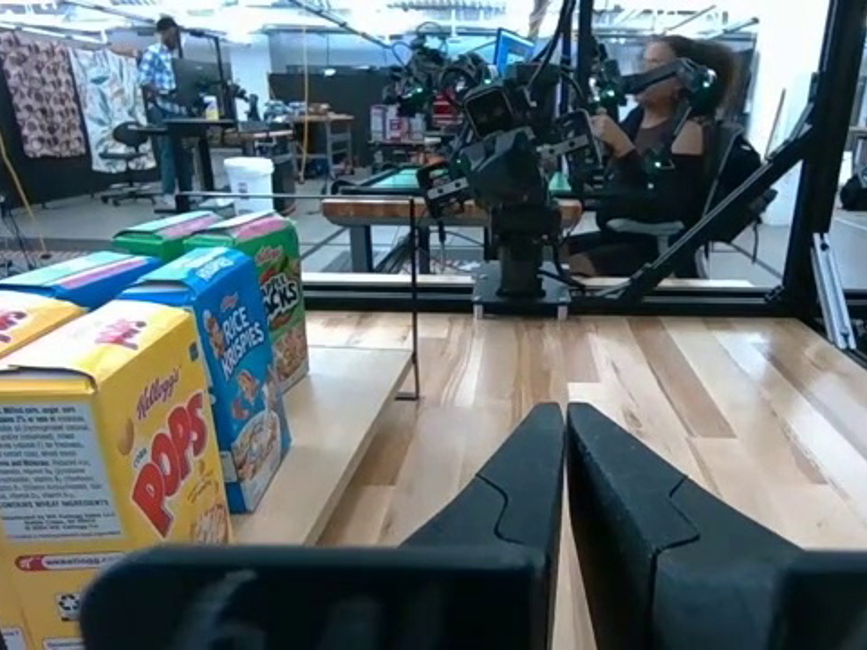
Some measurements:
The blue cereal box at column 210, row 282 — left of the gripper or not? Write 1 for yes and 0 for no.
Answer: 1
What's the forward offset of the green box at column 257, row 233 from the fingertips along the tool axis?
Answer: 295mm
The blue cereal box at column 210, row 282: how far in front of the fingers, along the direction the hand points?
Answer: 176mm
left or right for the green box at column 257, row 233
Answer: left
